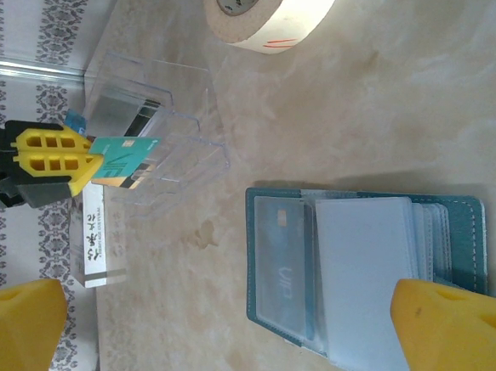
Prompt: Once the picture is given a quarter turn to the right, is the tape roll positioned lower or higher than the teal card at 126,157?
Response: lower

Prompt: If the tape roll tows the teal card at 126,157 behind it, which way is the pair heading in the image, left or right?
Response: right

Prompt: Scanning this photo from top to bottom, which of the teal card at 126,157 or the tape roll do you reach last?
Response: the teal card

